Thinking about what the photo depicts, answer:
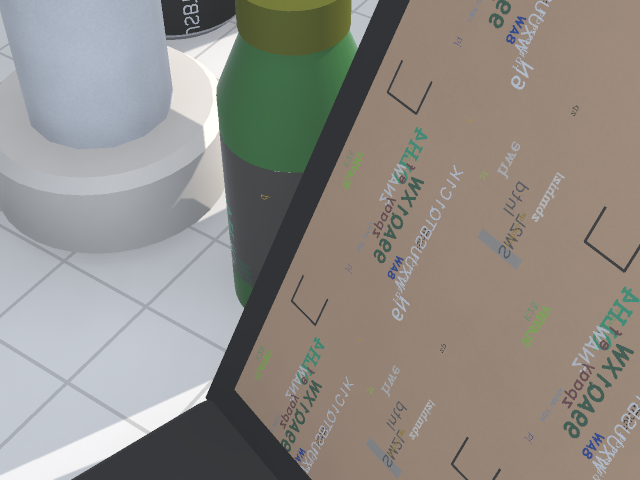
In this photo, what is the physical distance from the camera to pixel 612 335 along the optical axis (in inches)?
7.84

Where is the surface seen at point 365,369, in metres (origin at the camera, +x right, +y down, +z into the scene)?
(0.011, 0.032, 0.246)

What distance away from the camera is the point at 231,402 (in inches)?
11.13

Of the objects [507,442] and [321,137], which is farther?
[321,137]

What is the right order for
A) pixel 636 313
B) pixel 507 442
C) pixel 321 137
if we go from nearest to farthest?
pixel 636 313
pixel 507 442
pixel 321 137

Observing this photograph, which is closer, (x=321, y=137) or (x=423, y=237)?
(x=423, y=237)

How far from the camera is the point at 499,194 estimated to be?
0.709 ft

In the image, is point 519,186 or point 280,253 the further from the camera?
point 280,253

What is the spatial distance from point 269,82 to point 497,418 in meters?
0.103

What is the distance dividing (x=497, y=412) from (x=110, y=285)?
0.527 feet

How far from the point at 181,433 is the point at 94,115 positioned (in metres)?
0.107

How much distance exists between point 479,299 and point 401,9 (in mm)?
69

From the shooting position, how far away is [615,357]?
0.199 meters

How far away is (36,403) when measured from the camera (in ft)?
0.993

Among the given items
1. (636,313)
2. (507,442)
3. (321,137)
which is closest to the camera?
(636,313)

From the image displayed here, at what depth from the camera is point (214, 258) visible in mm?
344

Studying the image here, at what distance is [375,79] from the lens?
0.784 feet

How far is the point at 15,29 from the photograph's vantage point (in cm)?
30.5

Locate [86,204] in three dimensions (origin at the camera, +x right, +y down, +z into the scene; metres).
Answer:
(-0.075, -0.011, 0.324)

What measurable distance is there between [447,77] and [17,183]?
0.535ft

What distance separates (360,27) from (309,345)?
0.717 ft

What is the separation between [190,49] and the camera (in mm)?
429

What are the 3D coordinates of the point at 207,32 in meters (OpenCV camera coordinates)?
(-0.049, -0.090, 0.435)
